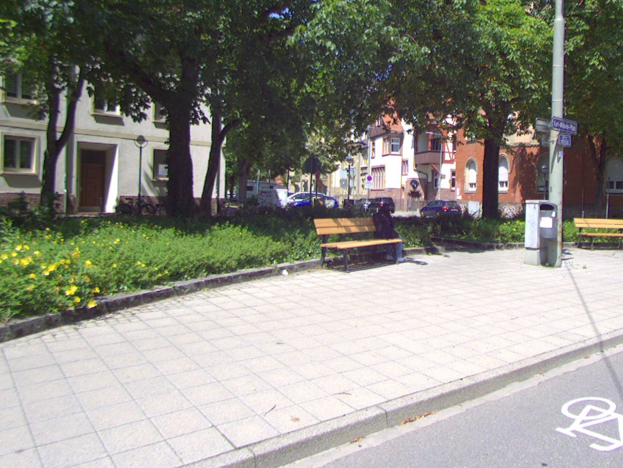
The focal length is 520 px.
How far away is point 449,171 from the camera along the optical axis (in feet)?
177

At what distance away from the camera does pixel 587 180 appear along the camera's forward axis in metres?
34.3

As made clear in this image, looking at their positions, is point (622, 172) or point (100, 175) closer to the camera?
point (100, 175)

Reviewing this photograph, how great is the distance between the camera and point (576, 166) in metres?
34.1

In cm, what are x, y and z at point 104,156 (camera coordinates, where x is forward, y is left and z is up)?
(2731, 1046, 380)

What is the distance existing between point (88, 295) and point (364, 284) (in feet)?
11.9

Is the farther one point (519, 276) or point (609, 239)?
point (609, 239)

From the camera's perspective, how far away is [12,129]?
23.9 meters

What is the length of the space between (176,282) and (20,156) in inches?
859

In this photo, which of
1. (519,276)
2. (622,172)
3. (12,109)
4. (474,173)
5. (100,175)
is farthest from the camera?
(474,173)

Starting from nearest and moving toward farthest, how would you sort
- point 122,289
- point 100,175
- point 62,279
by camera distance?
1. point 62,279
2. point 122,289
3. point 100,175

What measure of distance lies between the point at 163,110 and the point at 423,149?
48267 mm

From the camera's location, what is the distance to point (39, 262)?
5.52 m

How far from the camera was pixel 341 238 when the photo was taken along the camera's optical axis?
9968 mm

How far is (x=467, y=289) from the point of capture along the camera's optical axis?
758 centimetres

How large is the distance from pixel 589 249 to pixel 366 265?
308 inches

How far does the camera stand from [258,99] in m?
15.3

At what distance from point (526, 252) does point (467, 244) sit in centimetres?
312

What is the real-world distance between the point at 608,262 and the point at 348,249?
634cm

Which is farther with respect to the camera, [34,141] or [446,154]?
[446,154]

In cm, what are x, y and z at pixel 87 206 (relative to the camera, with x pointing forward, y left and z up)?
(2707, 1111, 137)

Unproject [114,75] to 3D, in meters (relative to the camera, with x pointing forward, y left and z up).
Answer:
(11.46, 4.20, 3.29)

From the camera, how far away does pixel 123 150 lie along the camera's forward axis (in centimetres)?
2723
